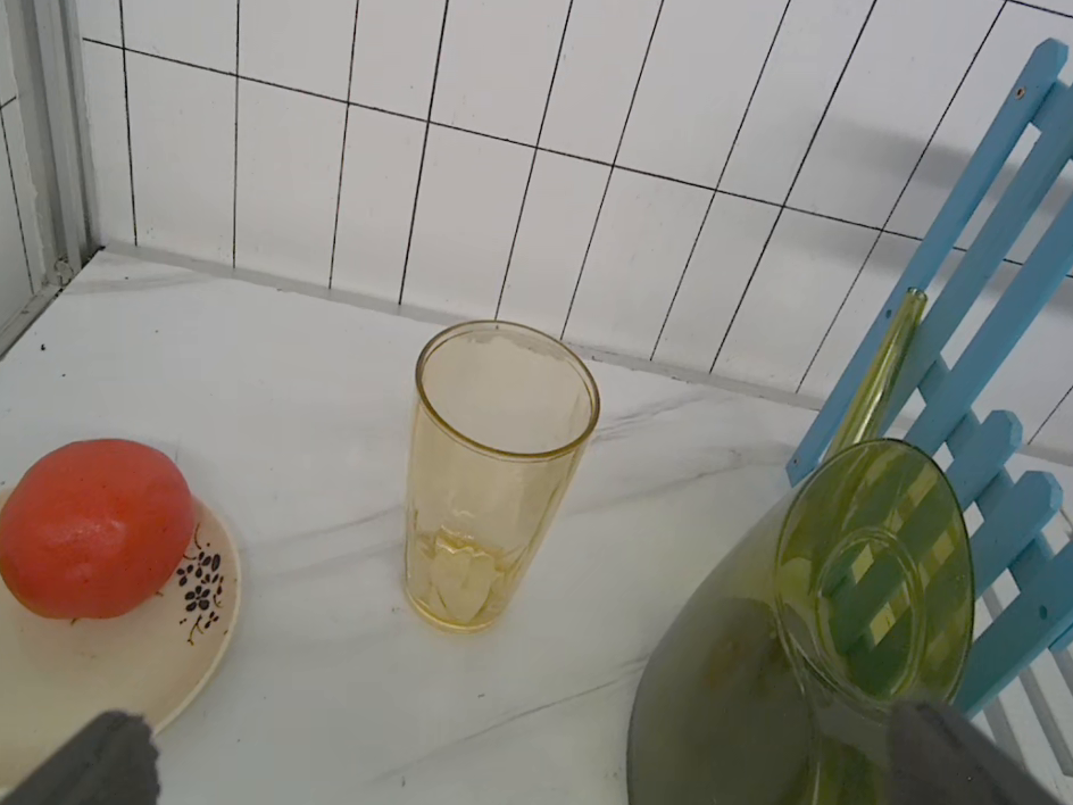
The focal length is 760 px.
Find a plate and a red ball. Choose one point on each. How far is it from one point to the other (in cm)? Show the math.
Plate: at (41, 655), depth ≈ 33.9 cm
Red ball: at (97, 527), depth ≈ 32.7 cm
Offset across the image ≈ 6.4 cm
Depth offset = 33.9 - 32.7 = 1.2 cm
Straight-line distance = √(offset across the image² + depth offset²) = √(6.4² + 1.2²) = 6.5 cm
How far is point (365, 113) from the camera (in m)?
0.53
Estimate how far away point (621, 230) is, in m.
0.57
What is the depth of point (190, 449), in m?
0.44
